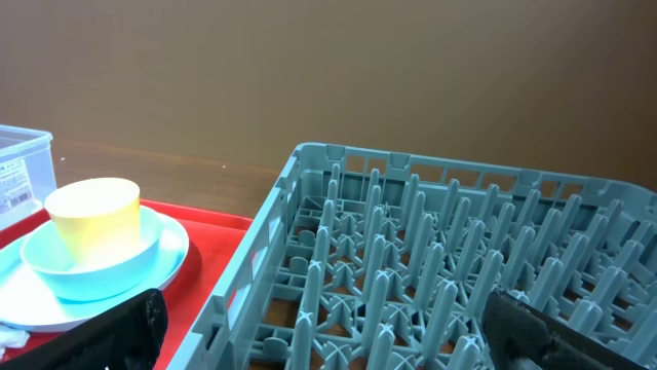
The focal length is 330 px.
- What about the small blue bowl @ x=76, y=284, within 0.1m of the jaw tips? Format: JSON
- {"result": false}
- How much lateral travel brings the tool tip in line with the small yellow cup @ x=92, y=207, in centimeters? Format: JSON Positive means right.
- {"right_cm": -21.7}
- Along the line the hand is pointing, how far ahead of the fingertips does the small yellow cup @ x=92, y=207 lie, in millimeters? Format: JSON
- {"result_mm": 196}
